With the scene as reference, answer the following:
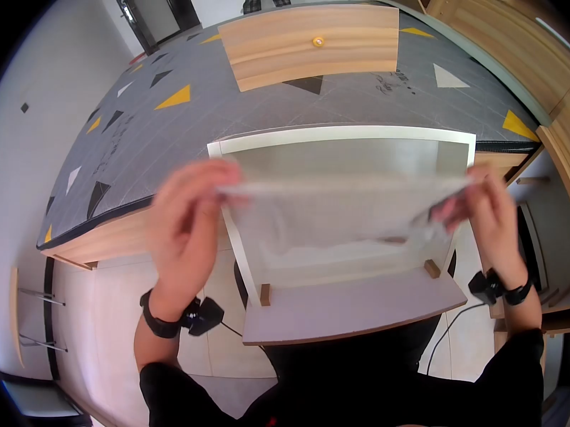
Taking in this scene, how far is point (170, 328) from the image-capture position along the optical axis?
19.9 centimetres

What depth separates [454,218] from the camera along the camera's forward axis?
7.60 inches

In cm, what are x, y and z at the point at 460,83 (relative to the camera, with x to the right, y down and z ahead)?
(45.4, -36.6, 36.4)

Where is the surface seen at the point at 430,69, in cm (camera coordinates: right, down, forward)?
(38.5, -41.1, 40.4)

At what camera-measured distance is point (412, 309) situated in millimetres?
287

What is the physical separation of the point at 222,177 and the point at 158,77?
37.79 inches

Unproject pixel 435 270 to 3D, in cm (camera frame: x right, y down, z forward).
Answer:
(28.1, 10.4, 33.0)

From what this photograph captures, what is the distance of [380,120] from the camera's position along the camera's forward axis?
33.8 cm

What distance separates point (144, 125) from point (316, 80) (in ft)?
1.614

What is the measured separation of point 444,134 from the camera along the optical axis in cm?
21.9

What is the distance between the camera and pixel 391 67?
40.9 cm

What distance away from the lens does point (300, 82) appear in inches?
17.39

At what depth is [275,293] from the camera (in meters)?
0.368

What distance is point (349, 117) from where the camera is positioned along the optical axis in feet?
1.154
